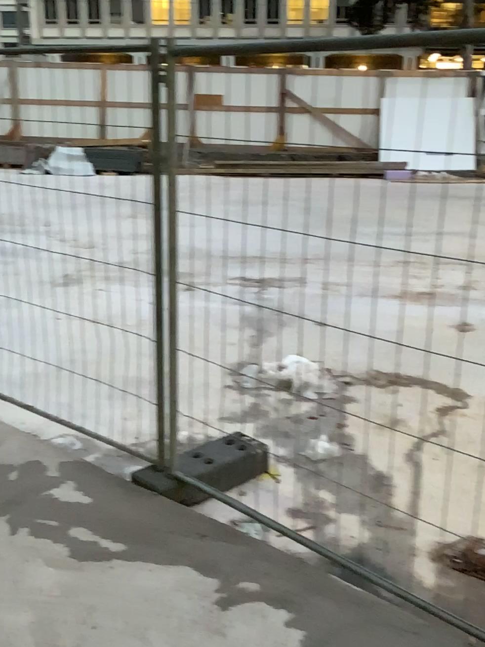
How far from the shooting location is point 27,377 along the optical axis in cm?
428

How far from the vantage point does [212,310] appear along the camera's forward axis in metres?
3.18

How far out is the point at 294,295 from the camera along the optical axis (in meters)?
2.81

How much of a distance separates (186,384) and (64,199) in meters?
1.10

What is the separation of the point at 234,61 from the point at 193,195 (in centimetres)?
53

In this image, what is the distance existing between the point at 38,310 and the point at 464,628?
261cm

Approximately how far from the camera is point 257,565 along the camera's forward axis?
9.24 ft

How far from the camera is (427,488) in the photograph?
3.71 m

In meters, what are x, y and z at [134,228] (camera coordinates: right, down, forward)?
(-0.47, -0.41, 3.46)

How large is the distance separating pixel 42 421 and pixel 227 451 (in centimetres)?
136

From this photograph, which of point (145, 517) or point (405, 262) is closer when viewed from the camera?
point (405, 262)

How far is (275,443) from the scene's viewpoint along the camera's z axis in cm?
404

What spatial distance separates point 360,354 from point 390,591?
871 millimetres

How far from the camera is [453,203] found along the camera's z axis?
2.26m

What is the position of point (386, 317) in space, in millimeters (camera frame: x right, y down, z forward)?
(464, -18, 2524)

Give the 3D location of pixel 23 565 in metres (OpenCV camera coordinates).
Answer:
(-0.80, 0.88, 2.85)

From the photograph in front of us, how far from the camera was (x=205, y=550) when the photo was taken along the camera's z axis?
2.94 meters

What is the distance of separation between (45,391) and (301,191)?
6.92 feet

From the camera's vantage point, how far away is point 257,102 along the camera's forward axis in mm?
2839
